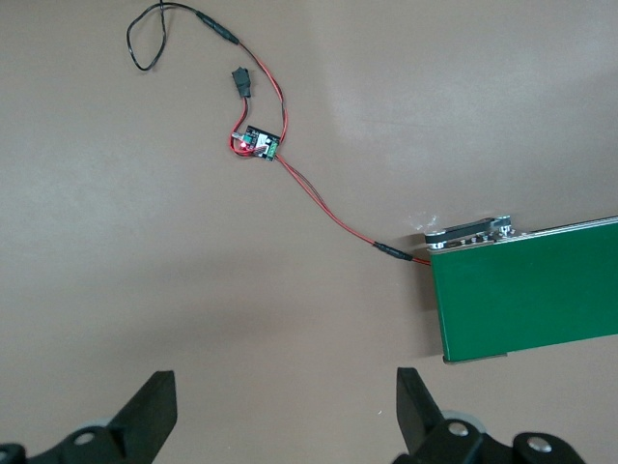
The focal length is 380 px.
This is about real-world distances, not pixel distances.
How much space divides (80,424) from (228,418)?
9.52 inches

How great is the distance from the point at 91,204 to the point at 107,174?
5.2cm

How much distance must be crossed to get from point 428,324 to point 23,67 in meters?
0.691

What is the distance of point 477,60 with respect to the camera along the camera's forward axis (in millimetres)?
509

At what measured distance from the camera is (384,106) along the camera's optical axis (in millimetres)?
520

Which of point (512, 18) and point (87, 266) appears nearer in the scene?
point (512, 18)

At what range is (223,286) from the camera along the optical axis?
562 mm

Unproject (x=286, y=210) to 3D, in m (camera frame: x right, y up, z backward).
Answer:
(-0.037, 0.038, -0.544)

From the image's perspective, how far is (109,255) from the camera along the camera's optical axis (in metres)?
0.560

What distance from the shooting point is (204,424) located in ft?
1.950

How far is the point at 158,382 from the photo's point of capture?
0.138 meters

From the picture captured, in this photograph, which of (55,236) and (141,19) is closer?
(141,19)

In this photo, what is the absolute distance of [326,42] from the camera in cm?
51.1

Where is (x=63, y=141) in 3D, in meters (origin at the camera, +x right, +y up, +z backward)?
(-0.361, 0.137, -0.538)

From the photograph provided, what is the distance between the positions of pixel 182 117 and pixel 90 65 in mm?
148

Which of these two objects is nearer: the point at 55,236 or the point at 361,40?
the point at 361,40

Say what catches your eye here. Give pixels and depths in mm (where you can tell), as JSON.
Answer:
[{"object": "small circuit board", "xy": [259, 143], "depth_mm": 521}, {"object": "red wire", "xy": [342, 223]}]

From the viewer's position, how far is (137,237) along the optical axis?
0.555m
